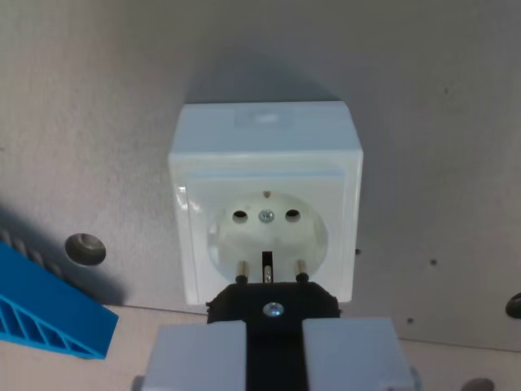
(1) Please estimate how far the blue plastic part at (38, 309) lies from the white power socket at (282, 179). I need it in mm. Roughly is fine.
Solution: I get 125 millimeters.
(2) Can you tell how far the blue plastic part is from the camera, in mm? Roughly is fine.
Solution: Roughly 206 millimeters.
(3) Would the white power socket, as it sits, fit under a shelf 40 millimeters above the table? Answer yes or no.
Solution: no
